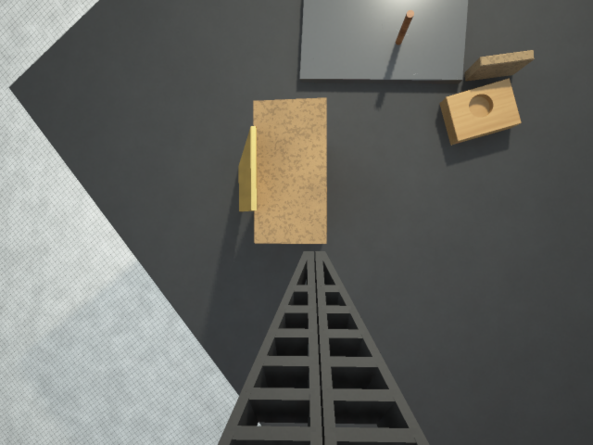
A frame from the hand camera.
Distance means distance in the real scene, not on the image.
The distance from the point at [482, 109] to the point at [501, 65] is 1.7 inches.
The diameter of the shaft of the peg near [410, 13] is 0.3 inches.
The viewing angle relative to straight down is 6°.
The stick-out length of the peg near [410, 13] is 1.8 inches.
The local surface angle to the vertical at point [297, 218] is 90°.
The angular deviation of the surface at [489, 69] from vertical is 0°.
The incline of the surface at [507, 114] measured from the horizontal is 0°.
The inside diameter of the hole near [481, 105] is 1.0 inches.
